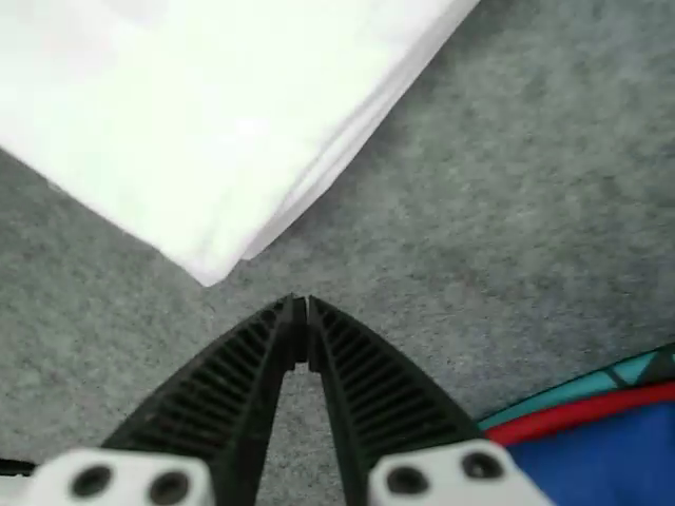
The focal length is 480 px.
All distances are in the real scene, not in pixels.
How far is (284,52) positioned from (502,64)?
6.2 centimetres

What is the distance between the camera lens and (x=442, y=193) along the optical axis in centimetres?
15.7

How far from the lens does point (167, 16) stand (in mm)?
133

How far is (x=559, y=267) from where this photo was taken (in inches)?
6.61

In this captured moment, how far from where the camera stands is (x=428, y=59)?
13.6 centimetres

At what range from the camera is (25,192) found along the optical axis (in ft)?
0.55

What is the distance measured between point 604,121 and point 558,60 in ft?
0.08

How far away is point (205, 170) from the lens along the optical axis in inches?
5.64

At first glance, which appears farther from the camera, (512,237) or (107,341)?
(107,341)

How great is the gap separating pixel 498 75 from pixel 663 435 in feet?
0.41

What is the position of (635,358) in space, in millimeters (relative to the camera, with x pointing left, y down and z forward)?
(-116, 43, 184)

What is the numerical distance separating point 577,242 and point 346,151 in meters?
0.09

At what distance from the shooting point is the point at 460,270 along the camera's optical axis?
171 millimetres

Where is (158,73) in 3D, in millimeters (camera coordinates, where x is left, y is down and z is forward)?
(50, -50, 138)

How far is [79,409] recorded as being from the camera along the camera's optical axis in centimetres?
22.2

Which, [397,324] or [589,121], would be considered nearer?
[589,121]
